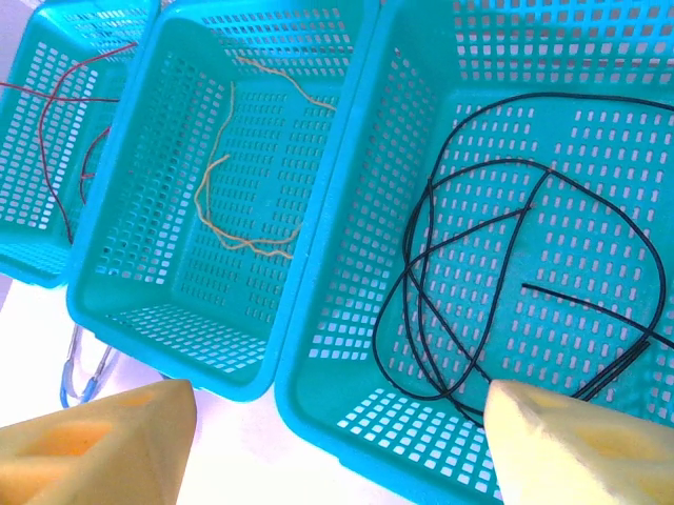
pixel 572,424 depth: 3 in
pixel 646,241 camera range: 11 in
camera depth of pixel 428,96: 14 in
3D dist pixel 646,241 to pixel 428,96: 8 in
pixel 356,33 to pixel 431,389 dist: 13 in
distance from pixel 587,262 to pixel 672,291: 2 in
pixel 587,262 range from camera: 12 in
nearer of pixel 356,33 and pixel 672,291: Pixel 672,291
